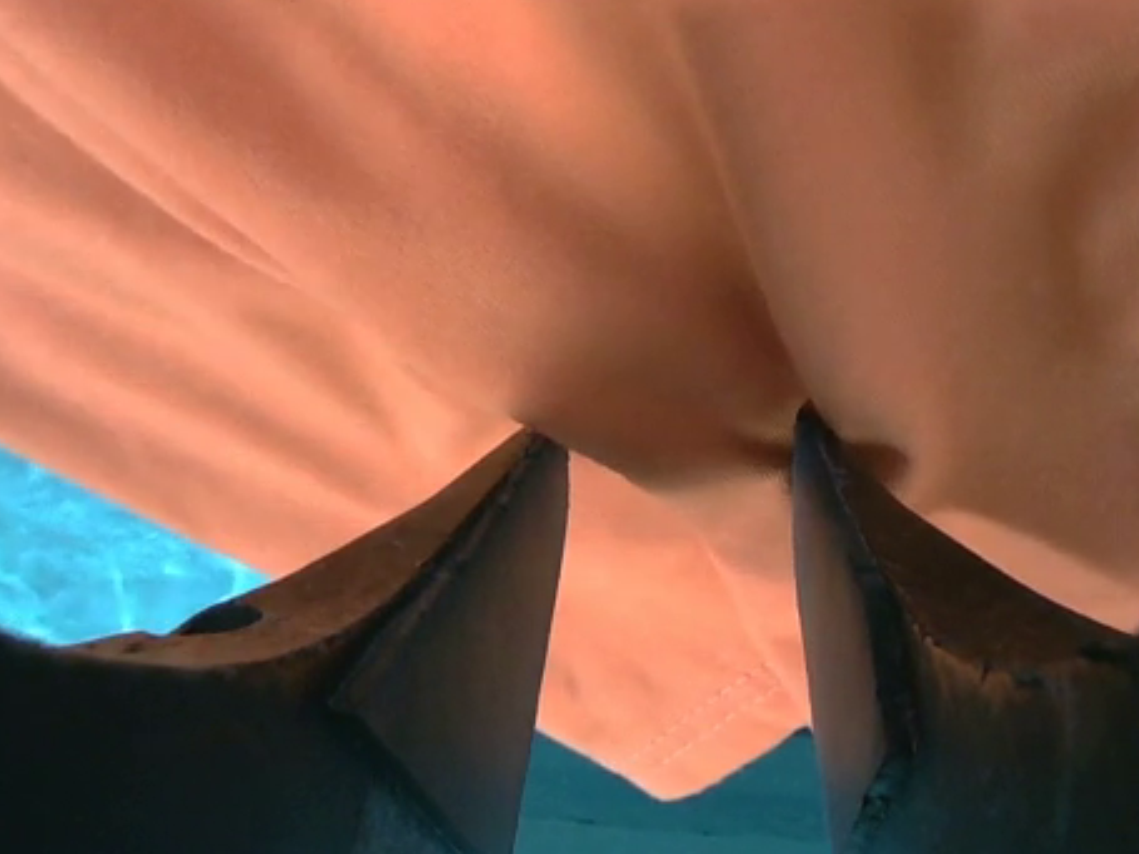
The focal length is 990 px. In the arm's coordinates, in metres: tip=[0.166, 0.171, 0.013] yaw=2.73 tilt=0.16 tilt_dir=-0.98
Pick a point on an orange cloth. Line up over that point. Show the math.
Orange cloth: pixel (381, 91)
Where the gripper would land: (676, 440)
Error right in the image ≈ -0.034 m
Error up in the image ≈ 0.057 m
Image right, in the arm's axes = (cos(yaw), sin(yaw)) = (cos(2.73), sin(2.73)) = (-0.916, 0.400)
Image up, in the arm's axes = (-sin(yaw), cos(yaw)) = (-0.400, -0.916)
Move = error right × image right + error up × image up = -0.034 × (-0.916, 0.400) + 0.057 × (-0.400, -0.916) = (0.008, -0.066) m
Target = tip + move = (0.166, 0.171) + (0.008, -0.066) = (0.174, 0.105) m
Distance to move = √(0.008² + (-0.066)²) = 0.066 m
Already lined up (within 0.02 m)? 0.066 ≥ 0.02, so no
